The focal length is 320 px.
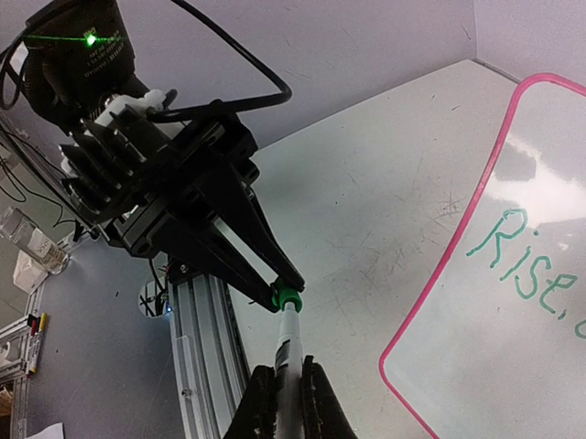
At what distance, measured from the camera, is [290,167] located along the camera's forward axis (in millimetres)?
591

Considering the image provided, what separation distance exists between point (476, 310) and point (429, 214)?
246 millimetres

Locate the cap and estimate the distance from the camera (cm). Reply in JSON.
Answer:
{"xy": [288, 296], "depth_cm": 15.4}

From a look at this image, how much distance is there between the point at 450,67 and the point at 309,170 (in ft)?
1.525

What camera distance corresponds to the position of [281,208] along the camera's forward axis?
0.532 m

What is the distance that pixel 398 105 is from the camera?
23.48 inches

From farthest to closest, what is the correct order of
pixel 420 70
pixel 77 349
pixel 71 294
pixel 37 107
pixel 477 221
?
pixel 420 70
pixel 71 294
pixel 77 349
pixel 477 221
pixel 37 107

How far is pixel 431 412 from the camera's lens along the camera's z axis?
0.226 metres

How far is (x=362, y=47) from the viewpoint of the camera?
597mm

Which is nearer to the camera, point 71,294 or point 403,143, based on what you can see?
point 403,143

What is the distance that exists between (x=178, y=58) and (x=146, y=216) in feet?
1.593

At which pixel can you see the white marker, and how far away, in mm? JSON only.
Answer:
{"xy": [287, 343], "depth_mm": 109}

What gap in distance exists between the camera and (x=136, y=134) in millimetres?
78

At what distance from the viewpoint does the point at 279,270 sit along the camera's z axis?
0.159m

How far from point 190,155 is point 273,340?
0.296 metres

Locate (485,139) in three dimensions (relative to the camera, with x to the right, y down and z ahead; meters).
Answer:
(0.344, -0.141, 0.458)

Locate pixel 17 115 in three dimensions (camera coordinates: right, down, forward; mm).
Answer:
(-555, -220, 466)

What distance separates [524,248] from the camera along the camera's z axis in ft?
0.518

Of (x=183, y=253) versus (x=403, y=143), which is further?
(x=403, y=143)
